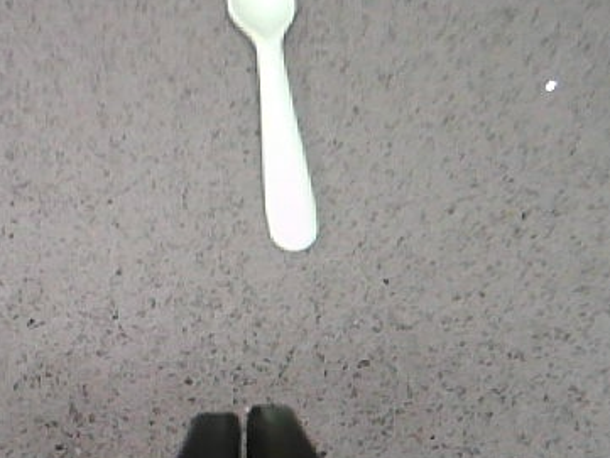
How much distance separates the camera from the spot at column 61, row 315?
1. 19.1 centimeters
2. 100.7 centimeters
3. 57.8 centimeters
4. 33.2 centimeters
4
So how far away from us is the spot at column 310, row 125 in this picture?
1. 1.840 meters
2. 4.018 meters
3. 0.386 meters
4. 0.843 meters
3
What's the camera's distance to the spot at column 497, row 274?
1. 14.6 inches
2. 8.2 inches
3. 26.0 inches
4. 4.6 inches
1
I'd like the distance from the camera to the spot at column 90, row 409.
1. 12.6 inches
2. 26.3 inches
1
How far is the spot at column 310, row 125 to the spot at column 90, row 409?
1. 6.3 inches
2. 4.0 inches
1
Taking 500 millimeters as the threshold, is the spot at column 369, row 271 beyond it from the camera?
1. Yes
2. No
2
